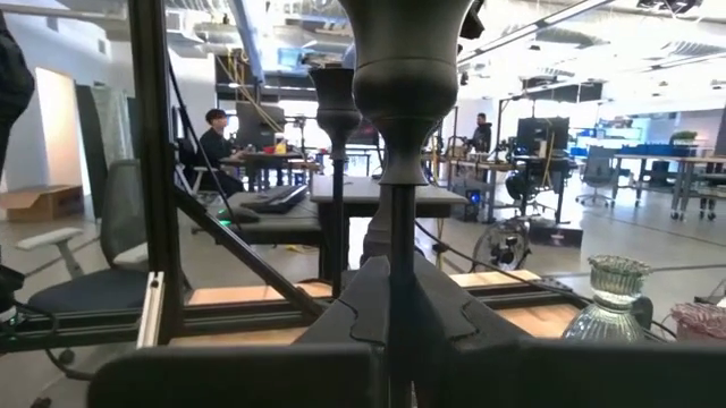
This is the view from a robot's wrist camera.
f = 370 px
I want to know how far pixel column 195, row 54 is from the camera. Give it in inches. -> ~186.1 inches
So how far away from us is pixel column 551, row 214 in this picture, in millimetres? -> ~4532 millimetres
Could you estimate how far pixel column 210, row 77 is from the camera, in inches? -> ~188.1 inches
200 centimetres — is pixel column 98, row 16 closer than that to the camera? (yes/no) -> no
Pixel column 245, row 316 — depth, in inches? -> ~23.5 inches
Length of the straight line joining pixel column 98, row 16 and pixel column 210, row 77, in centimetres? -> ~134.8 centimetres
